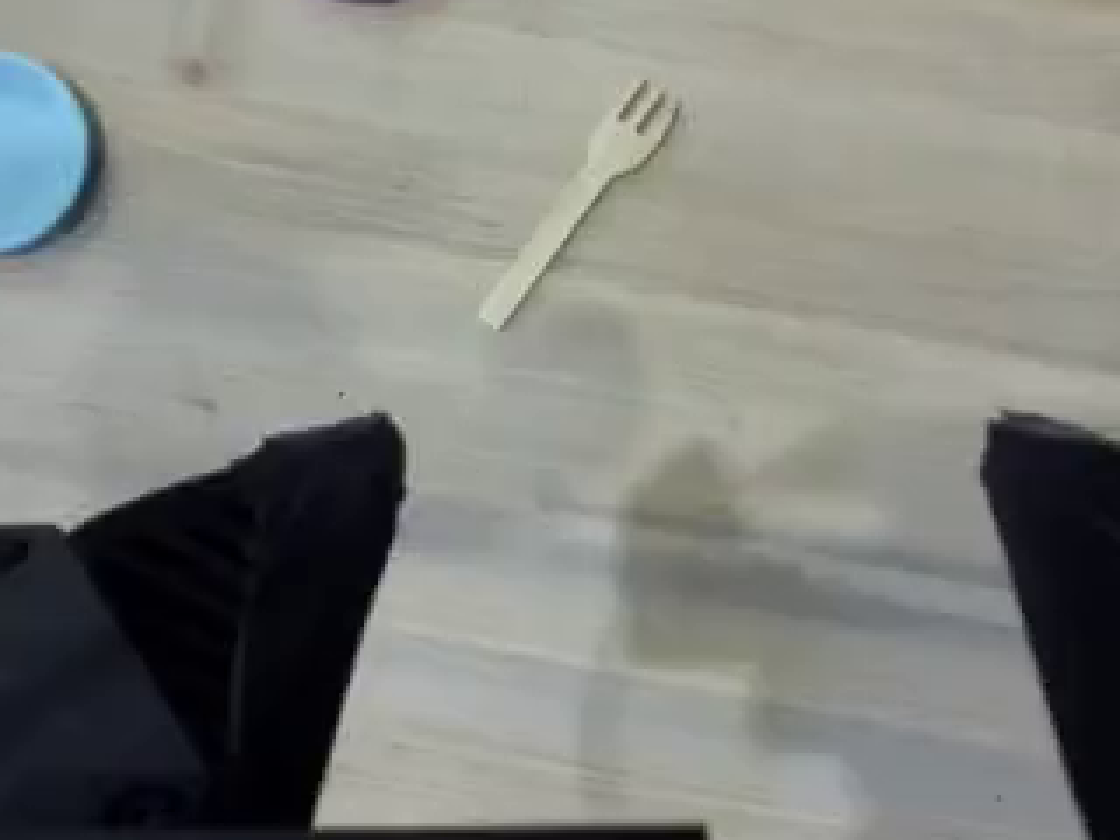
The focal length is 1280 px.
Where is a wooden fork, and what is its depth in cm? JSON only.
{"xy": [628, 134], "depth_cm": 49.0}
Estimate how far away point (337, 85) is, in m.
0.500
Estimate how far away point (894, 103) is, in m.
0.494
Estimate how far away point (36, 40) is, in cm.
50.5
